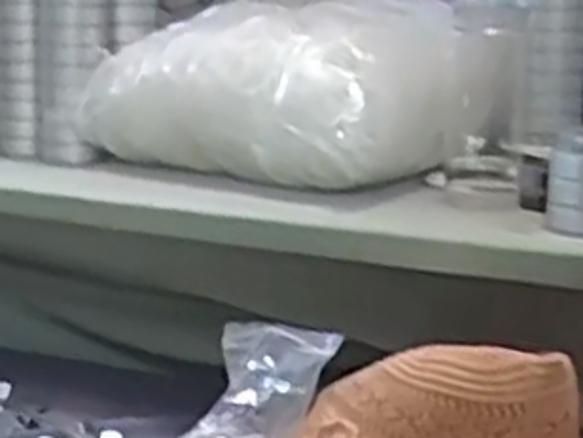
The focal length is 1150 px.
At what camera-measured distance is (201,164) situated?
1.050m

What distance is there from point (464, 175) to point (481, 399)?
27.2cm

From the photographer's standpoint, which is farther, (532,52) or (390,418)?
(532,52)

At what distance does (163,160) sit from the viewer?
1.078 meters

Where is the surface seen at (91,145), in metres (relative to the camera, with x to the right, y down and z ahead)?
(-0.194, -0.072, 1.109)

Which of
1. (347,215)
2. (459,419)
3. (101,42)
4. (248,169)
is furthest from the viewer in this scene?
(101,42)

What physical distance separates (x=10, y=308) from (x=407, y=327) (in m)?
0.503

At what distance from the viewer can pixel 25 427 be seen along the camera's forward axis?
92.6cm

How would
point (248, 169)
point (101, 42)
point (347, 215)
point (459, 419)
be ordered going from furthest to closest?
1. point (101, 42)
2. point (248, 169)
3. point (347, 215)
4. point (459, 419)

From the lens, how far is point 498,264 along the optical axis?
80.3 centimetres

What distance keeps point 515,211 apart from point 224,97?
265 millimetres

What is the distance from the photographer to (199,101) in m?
1.018

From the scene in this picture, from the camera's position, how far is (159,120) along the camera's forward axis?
1.053 meters

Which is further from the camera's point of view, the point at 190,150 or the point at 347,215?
the point at 190,150

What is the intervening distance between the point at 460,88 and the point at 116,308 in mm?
421

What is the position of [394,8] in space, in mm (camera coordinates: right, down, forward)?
(91, -185, 1023)

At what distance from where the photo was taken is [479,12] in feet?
3.159

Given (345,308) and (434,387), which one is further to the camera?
(345,308)

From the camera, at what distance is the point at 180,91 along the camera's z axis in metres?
1.030

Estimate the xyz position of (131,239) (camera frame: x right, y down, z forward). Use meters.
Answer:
(-0.137, 0.018, 0.981)

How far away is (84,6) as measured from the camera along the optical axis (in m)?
1.098

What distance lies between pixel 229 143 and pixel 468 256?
279 millimetres

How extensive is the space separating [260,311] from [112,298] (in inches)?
8.47
